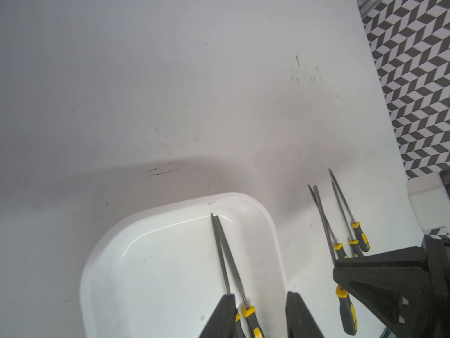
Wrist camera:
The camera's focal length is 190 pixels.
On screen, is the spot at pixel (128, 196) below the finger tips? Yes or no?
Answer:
No
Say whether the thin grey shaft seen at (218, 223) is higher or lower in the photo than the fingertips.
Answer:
Higher
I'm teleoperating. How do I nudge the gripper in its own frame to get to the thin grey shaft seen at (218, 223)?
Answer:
Left: 3.7 centimetres, then down: 7.9 centimetres, then forward: 15.0 centimetres
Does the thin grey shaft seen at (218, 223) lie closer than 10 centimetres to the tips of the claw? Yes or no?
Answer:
No
